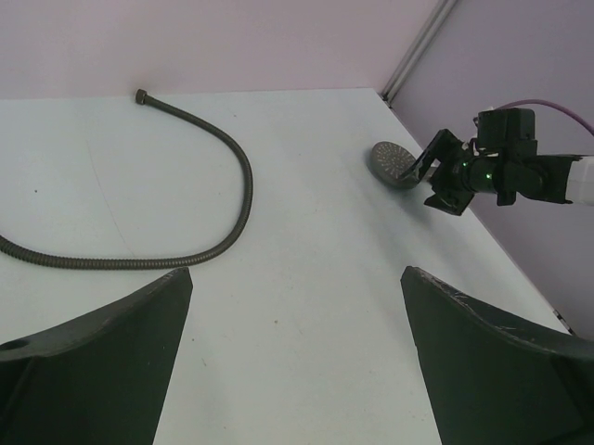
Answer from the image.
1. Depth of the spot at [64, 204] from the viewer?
455 mm.
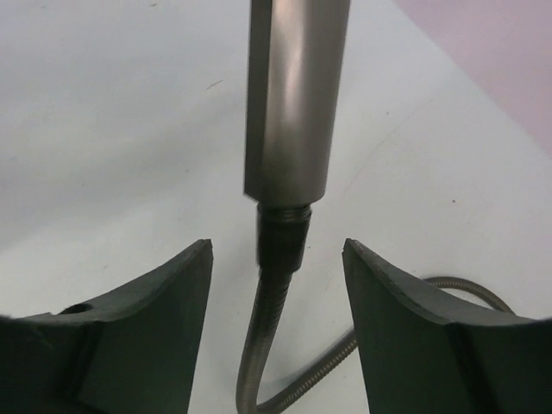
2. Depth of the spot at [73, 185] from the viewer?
317 mm.
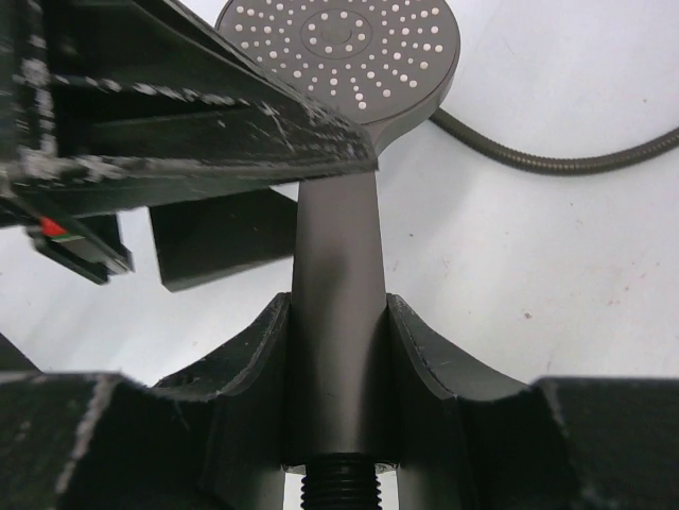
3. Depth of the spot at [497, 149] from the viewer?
346 mm.
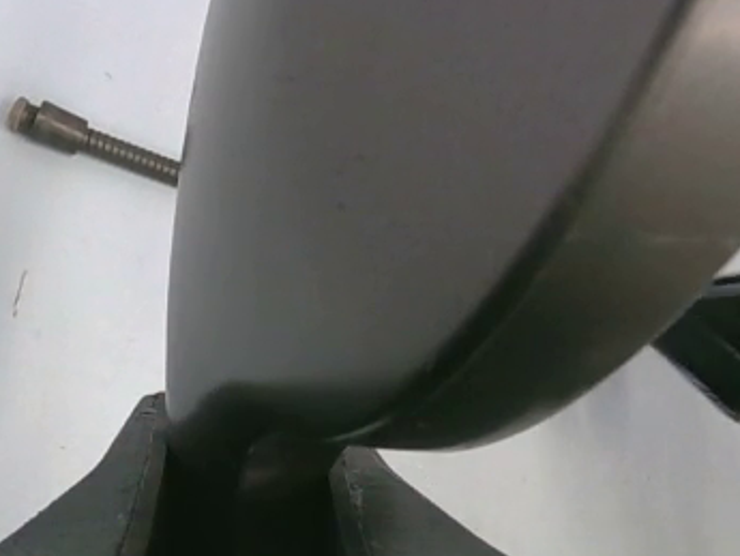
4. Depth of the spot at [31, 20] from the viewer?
447 mm.
